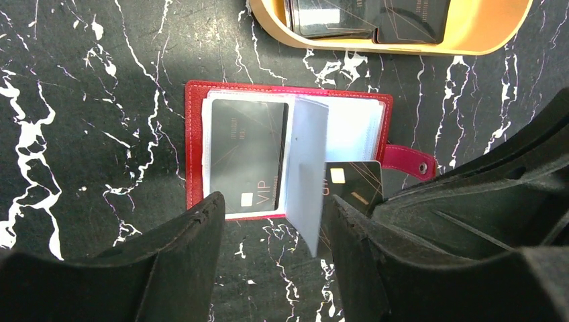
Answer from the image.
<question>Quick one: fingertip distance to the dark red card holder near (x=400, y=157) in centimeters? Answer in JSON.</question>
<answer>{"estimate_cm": 14.2}</answer>
